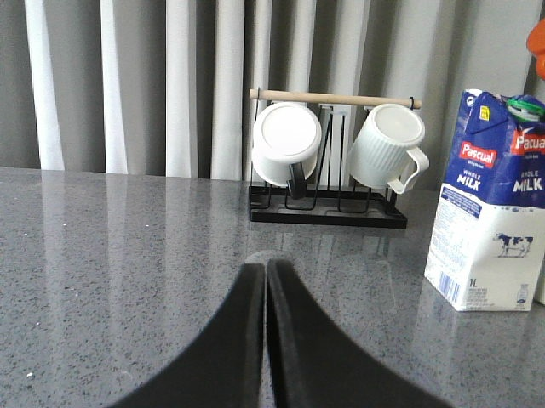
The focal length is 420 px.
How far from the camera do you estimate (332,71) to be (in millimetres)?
714

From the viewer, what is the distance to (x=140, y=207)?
598mm

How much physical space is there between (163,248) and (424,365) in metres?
0.295

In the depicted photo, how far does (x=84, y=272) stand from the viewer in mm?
418

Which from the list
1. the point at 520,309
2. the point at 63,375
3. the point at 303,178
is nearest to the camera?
the point at 63,375

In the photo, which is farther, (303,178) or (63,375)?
(303,178)

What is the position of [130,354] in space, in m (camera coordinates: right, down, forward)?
(-0.104, 0.124, 0.308)

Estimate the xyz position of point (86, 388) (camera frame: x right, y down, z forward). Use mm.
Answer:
(-122, 133, 275)

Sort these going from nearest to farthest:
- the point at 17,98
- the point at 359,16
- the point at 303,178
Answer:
the point at 303,178 → the point at 359,16 → the point at 17,98

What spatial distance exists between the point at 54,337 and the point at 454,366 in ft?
0.999

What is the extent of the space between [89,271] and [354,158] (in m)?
0.363

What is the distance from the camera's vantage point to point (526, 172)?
1.143 feet

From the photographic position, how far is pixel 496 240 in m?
0.369

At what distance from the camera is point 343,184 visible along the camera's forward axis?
0.735 meters

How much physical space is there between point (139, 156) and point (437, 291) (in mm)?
552

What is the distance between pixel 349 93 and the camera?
0.715 metres

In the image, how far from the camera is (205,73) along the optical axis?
73.6 centimetres

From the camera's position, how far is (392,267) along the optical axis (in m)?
0.471

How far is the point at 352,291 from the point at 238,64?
44.3 centimetres

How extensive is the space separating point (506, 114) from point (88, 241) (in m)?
0.444

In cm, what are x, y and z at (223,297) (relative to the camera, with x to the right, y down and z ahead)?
(-4.6, 10.4, 38.8)

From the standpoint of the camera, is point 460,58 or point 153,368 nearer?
point 153,368
